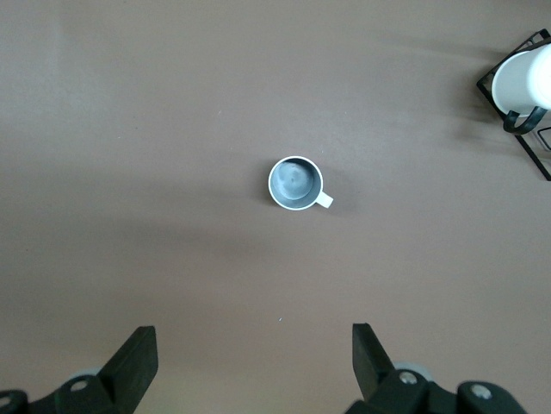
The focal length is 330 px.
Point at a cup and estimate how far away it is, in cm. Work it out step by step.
Position in the image: (295, 180)
Edge pixels: (297, 156), (302, 209)
Apparent size = sqrt((302 - 297)**2 + (209 - 156)**2) = 53 px
Physical size ~ 9.4 cm
Distance = focal length * physical size / apparent size = 330 * 9.4 / 53 = 58.5 cm
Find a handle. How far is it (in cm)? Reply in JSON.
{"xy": [508, 122], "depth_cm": 49.7}
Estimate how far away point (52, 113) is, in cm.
58.5
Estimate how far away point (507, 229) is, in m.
0.597
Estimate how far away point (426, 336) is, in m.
0.628
